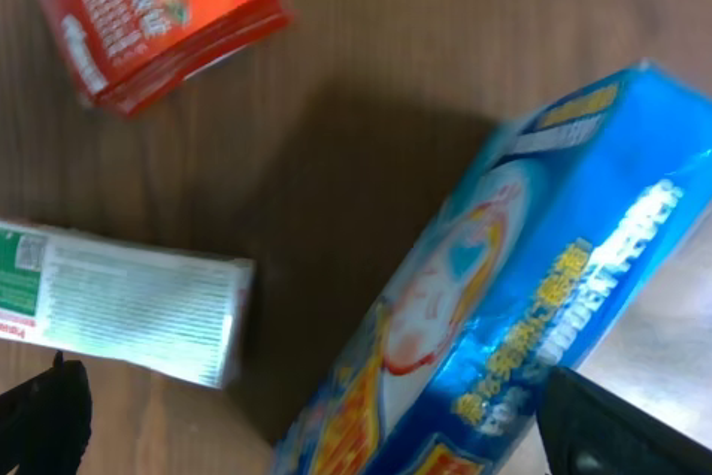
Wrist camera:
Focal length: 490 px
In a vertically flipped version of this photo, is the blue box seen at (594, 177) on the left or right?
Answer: right
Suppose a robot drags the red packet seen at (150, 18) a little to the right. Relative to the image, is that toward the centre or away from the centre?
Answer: toward the centre
